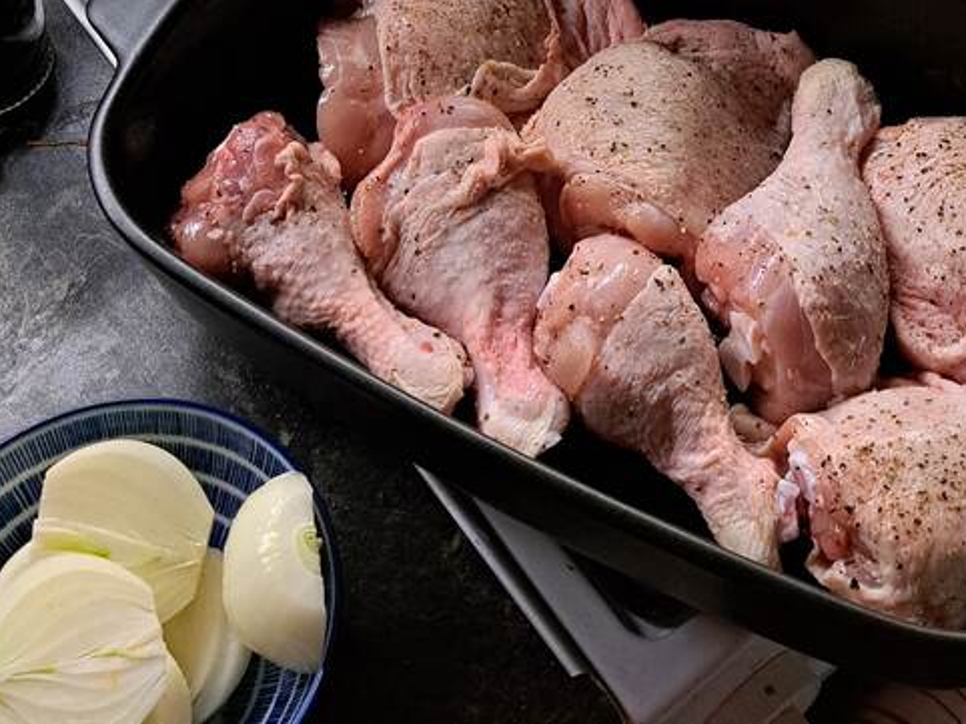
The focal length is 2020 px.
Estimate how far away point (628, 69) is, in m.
0.70
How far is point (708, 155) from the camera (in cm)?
68.9
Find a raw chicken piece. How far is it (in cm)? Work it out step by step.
Location: (802, 259)
Opposite edges: (778, 420), (834, 59)
Size in pixels = sqrt((834 - 778)**2 + (420 - 59)**2) = 365 px
Actual size ~ 11.8 cm
Distance = focal length * actual size / size in pixels = 2020 * 11.8 / 365 = 65.3 cm
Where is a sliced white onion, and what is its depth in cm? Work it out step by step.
Location: (277, 574)
Opposite edges: (271, 480), (285, 668)
Size in pixels = sqrt((285 - 271)**2 + (668 - 480)**2) = 189 px
Actual size ~ 5.5 cm
Distance = focal length * actual size / size in pixels = 2020 * 5.5 / 189 = 58.8 cm
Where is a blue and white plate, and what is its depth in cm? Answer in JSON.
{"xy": [17, 498], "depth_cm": 61.0}
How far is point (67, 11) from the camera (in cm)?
77.6
